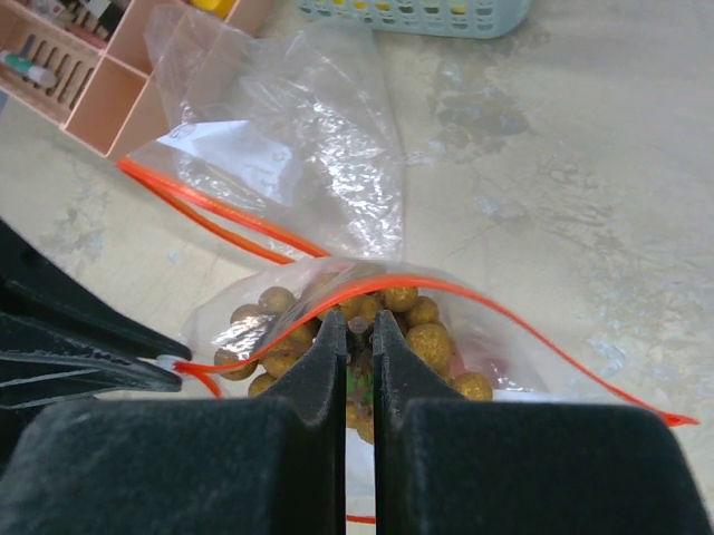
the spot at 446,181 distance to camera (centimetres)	40
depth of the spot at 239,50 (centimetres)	46
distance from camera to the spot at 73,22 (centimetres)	52
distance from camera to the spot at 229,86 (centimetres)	47
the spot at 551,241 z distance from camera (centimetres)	37
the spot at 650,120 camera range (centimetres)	36
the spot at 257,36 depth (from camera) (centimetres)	47
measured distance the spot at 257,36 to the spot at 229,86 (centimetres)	6
